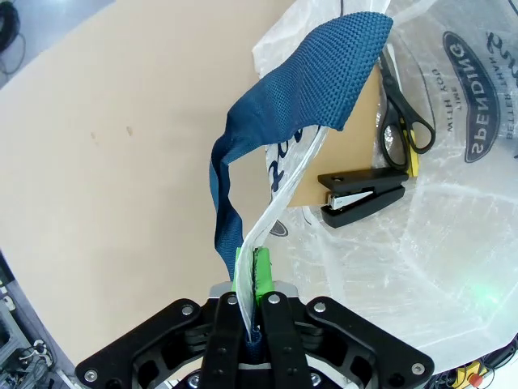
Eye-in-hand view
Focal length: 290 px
<question>Bucketing x into two bins where bin 0 is the right half, which does the black stapler fall in, column 1 or column 0?</question>
<answer>column 0</answer>
<question>Which direction, left or right, would you tug the black stapler to get it farther from the middle of the image?</question>
<answer>right</answer>
